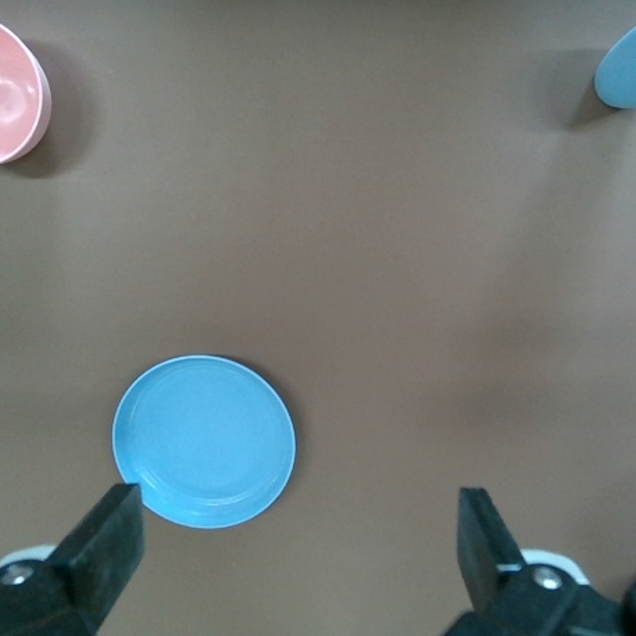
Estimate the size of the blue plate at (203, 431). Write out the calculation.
True size ≈ 20.0 cm
Edge pixels: (113, 441), (295, 441)
Size in the image = 295 − 113 = 182 px
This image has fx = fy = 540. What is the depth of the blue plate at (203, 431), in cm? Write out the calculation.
Distance from the camera = focal length × true size ÷ size in the image = 540 × 20.0 ÷ 182 = 59.3 cm
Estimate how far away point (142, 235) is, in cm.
56.7
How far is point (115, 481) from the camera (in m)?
0.61
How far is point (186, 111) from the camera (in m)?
0.55
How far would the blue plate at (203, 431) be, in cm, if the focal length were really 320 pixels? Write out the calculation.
Distance from the camera = focal length × true size ÷ size in the image = 320 × 20.0 ÷ 182 = 35.2 cm
